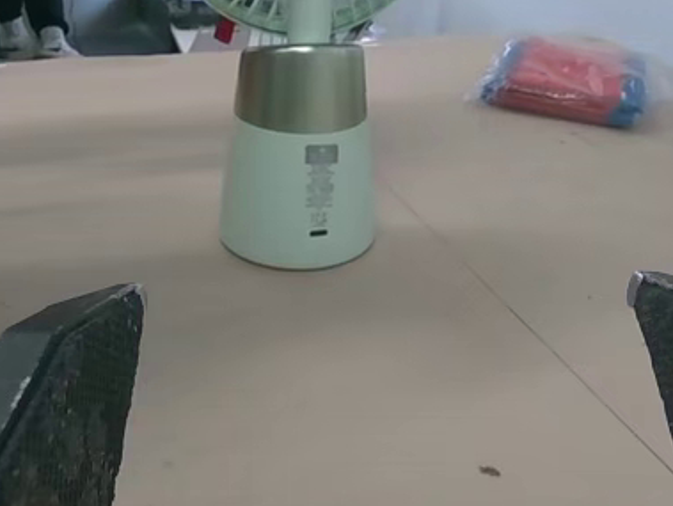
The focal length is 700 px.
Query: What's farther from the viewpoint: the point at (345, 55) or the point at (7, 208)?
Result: point at (7, 208)
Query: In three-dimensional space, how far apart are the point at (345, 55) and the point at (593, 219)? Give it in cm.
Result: 18
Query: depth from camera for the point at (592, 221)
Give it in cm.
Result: 39
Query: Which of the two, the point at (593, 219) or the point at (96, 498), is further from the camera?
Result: point at (593, 219)
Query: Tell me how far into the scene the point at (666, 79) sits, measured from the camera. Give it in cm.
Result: 59
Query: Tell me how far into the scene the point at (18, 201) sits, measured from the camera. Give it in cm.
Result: 38
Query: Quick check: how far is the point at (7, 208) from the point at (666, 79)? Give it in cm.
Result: 52
